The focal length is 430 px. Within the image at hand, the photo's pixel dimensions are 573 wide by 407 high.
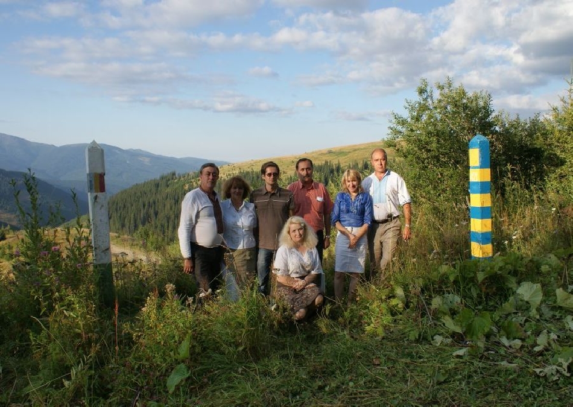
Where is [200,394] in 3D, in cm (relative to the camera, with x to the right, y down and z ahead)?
(-71, 157, 353)

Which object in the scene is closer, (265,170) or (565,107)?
(265,170)

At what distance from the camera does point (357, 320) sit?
4.62 meters

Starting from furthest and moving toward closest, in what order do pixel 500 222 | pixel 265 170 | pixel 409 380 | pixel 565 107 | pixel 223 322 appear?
pixel 565 107 → pixel 500 222 → pixel 265 170 → pixel 223 322 → pixel 409 380

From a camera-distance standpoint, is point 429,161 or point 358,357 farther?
point 429,161

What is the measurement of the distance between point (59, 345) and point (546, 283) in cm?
487

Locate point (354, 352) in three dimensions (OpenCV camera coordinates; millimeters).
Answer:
(619, 1359, 3914)

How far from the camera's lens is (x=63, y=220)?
4.72 metres

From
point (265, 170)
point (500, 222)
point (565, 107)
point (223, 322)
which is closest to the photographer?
point (223, 322)

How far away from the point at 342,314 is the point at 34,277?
11.2 ft

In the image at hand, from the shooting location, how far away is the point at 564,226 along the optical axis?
242 inches

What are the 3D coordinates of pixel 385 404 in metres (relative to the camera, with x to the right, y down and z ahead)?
(0.71, 1.45, 3.11)

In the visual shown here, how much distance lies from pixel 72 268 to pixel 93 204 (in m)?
0.99

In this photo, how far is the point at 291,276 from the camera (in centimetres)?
498

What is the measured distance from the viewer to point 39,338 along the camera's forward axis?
4207 mm

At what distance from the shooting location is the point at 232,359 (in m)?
3.89

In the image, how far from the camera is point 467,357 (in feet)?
11.5

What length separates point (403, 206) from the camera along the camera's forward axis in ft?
18.4

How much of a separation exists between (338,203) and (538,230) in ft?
10.2

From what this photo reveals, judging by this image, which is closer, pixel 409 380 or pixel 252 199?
pixel 409 380

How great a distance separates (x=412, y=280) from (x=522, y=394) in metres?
1.80

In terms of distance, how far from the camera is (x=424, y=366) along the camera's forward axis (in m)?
3.50

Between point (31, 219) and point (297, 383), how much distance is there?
3266 mm
